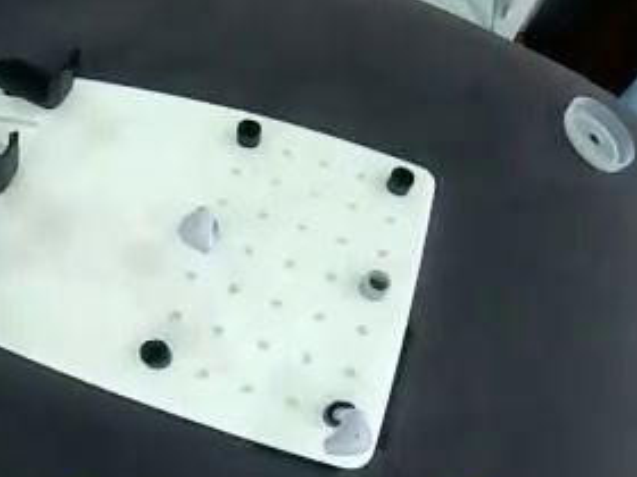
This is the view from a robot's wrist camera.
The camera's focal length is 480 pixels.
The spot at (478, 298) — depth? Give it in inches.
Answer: Its depth is about 9.3 inches.
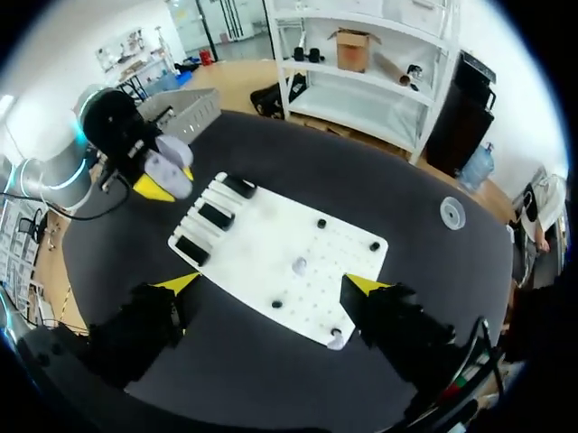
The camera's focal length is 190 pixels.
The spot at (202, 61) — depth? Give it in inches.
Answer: Its depth is about 116.3 inches.
